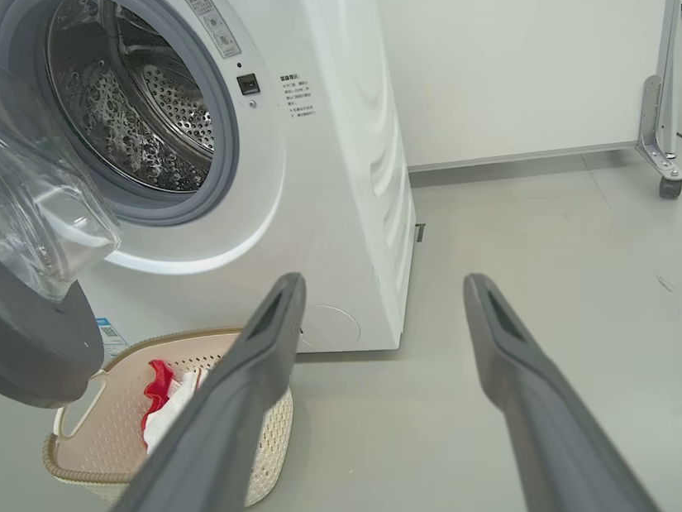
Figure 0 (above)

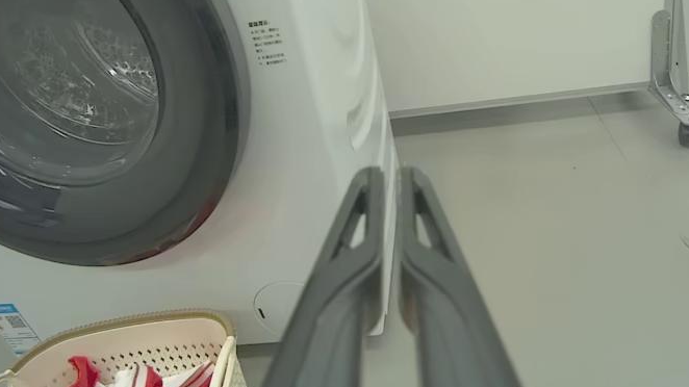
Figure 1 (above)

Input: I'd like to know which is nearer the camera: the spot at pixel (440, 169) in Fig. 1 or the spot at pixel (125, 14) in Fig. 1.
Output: The nearer one is the spot at pixel (125, 14) in Fig. 1.
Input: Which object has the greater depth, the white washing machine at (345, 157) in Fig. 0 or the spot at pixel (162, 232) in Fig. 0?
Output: The spot at pixel (162, 232) in Fig. 0, it's more distant.
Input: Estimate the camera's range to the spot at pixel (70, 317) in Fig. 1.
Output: Somewhere near 75.8 cm.
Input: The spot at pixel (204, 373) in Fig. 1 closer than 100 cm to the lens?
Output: yes
